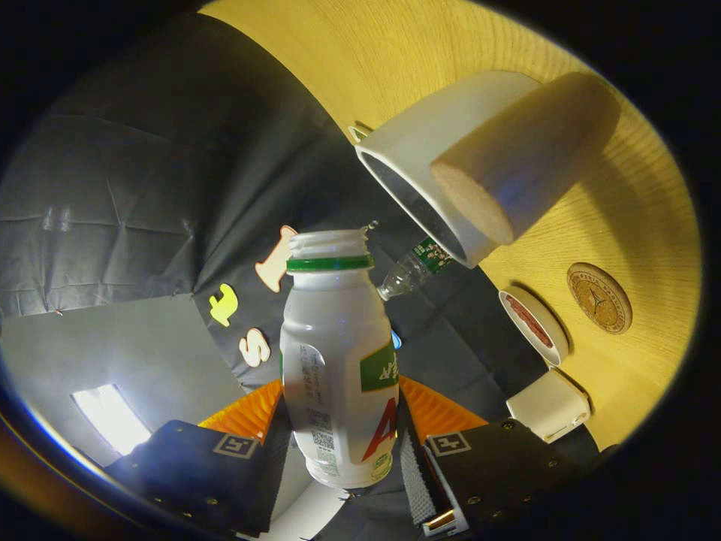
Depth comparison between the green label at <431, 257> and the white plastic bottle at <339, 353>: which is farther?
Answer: the green label
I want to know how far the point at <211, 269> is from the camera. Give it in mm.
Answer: around 1179 mm
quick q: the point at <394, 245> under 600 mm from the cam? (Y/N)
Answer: N
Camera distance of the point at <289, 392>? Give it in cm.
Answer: around 9.6 cm
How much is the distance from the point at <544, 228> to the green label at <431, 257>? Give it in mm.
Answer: around 206 mm
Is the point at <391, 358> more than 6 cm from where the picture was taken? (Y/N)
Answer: Y
